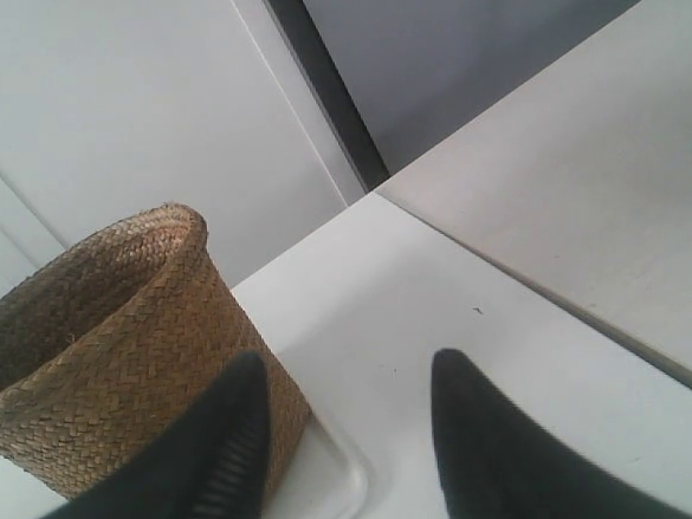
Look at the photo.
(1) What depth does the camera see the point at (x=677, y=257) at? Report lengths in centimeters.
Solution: 55.7
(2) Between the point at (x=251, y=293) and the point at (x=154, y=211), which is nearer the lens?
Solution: point at (x=154, y=211)
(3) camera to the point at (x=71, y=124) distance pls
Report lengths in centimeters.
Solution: 105.2
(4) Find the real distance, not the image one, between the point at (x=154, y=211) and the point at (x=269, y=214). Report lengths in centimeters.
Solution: 71.4
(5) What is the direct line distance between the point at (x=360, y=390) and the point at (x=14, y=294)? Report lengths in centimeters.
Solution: 35.4
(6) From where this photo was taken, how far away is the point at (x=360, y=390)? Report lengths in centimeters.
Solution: 61.4
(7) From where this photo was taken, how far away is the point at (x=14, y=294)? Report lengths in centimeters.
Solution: 56.9
